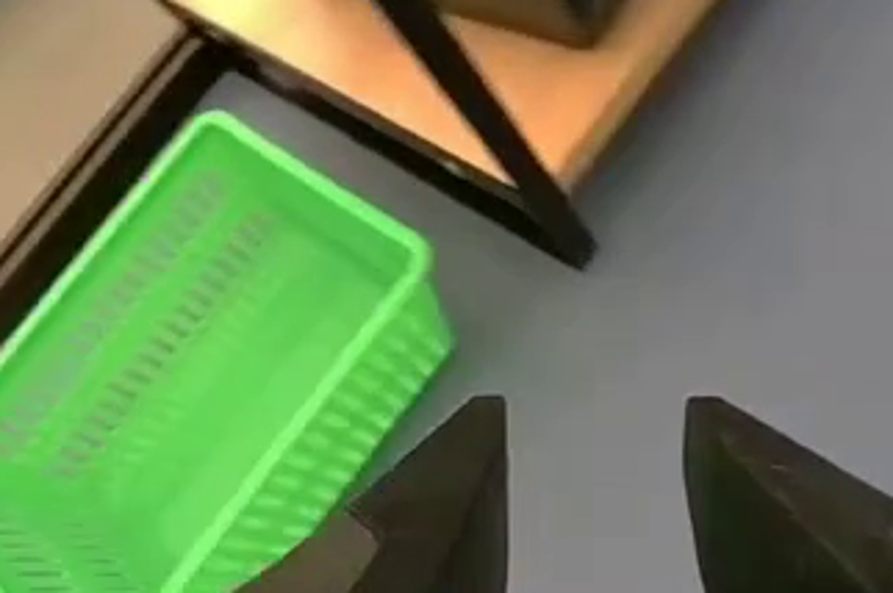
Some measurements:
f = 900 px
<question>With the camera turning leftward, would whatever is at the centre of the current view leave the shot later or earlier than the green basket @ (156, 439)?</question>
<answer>earlier</answer>
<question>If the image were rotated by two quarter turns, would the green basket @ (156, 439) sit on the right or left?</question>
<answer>right</answer>
